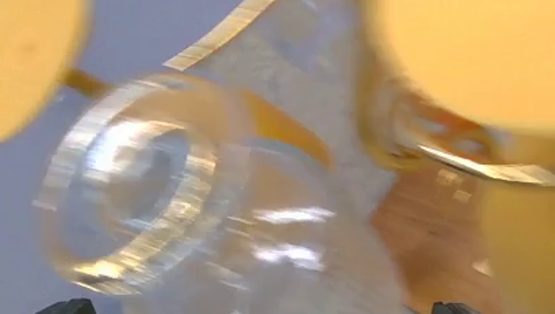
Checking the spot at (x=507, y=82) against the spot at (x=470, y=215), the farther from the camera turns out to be the spot at (x=470, y=215).
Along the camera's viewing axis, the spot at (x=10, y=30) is 22.2 centimetres out.
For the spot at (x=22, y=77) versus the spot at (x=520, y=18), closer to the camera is the spot at (x=520, y=18).
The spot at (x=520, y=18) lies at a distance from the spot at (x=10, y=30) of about 18.5 centimetres.
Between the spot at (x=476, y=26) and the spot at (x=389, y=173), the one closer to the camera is the spot at (x=476, y=26).
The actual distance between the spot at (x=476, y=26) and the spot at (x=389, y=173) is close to 40.3 centimetres.
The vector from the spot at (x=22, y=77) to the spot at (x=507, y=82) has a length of 16.8 centimetres.
